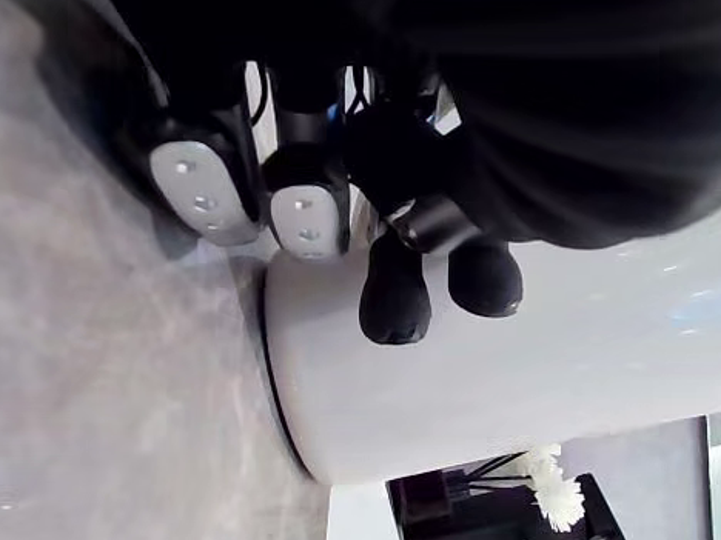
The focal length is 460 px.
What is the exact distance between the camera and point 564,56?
4.7cm

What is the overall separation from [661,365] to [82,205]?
13.7 centimetres

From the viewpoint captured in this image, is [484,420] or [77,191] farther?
[484,420]

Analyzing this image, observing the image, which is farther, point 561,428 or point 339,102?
point 561,428

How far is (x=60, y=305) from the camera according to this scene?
74 millimetres

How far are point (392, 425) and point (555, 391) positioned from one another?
0.154 feet

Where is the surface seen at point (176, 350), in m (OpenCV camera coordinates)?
(-0.038, 0.017, 0.097)

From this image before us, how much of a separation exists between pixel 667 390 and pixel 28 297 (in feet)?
0.47

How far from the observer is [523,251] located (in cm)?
11.4

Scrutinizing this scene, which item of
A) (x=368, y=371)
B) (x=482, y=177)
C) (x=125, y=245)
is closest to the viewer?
(x=482, y=177)

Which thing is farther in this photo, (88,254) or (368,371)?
(368,371)

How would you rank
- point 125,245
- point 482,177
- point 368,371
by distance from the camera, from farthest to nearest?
point 368,371 > point 125,245 > point 482,177

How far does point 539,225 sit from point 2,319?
75 mm

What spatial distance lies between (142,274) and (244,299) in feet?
0.12

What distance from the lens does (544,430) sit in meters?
0.13

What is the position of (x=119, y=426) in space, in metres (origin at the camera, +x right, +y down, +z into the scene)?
(-0.039, 0.026, 0.076)

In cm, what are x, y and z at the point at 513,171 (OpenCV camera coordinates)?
(2.0, -1.3, 6.1)

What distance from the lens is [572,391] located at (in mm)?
125

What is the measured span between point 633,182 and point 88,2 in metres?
0.09

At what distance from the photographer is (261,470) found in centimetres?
12.4

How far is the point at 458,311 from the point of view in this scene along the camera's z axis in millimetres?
121

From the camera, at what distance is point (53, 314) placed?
0.07 metres

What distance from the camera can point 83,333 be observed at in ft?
0.25
